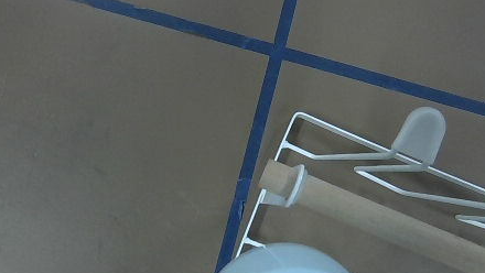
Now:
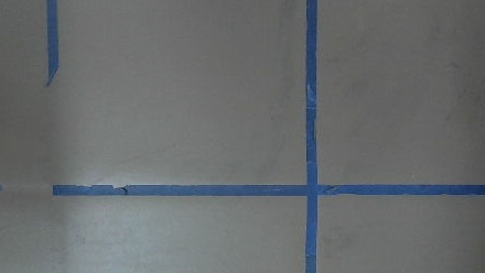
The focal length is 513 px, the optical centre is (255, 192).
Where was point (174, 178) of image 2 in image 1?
out of view
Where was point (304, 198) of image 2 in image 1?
out of view
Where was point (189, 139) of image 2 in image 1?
out of view
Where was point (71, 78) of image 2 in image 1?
out of view
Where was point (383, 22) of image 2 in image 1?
[27, 98]
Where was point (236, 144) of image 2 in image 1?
out of view
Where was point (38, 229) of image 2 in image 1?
out of view
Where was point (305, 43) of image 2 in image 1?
out of view
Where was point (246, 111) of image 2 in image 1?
out of view
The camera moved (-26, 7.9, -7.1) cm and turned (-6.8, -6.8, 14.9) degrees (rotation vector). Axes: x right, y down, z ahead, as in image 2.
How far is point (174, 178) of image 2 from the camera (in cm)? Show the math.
Same point in image 1: out of view, so can't triangulate
Depth ≈ 49.0 cm
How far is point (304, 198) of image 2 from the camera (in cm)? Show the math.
Same point in image 1: out of view, so can't triangulate
Depth ≈ 48.5 cm
